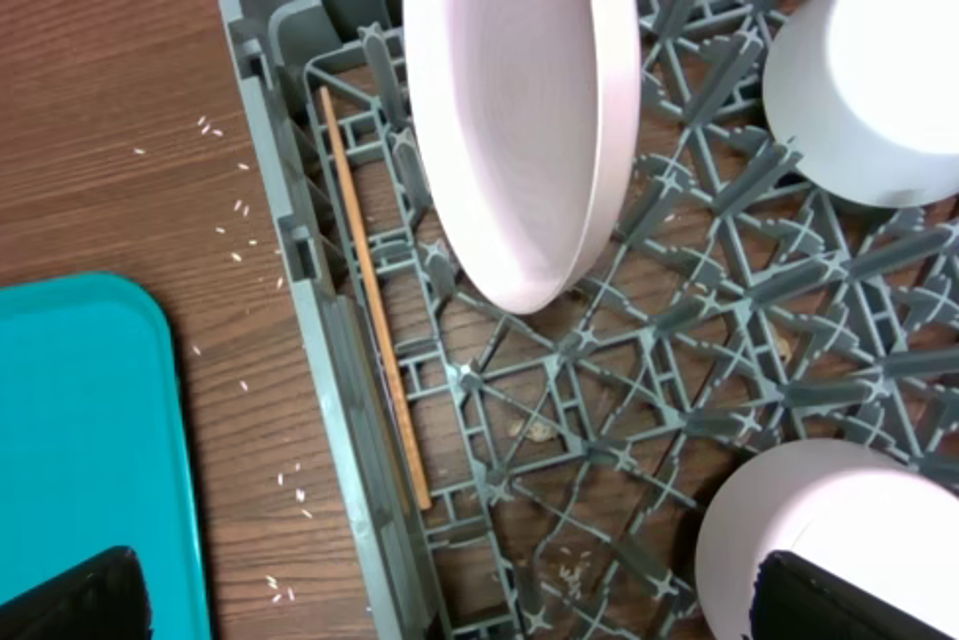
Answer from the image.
1. In the image from the wrist camera, what shift lines the gripper up on the thin wooden stick near column 324, row 95?
Left by 0.072 m, then up by 0.054 m.
2. Left or right: which way must the jaws travel to line up with the dish rack near column 781, row 315?
Right.
3. Is 0.93 m more than the distance from the fingertips to the teal tray near column 6, row 448? Answer yes or no.
Yes.
4. Quick check: fingertips to the thin wooden stick near column 324, row 95, along the approach axis, how far?
0.315 m.
